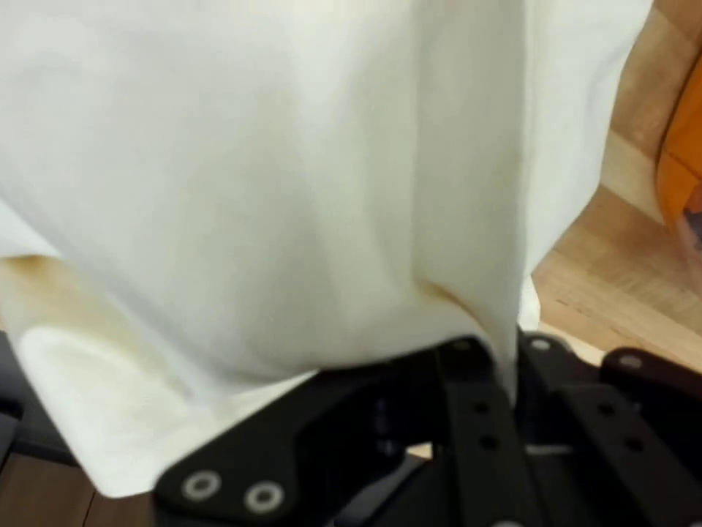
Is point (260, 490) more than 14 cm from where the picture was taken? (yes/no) No
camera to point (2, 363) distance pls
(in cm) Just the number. 197.4
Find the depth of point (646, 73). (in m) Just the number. 0.266
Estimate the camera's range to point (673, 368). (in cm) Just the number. 11.5
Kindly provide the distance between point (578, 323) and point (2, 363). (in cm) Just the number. 214.2
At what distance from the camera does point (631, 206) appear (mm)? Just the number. 323
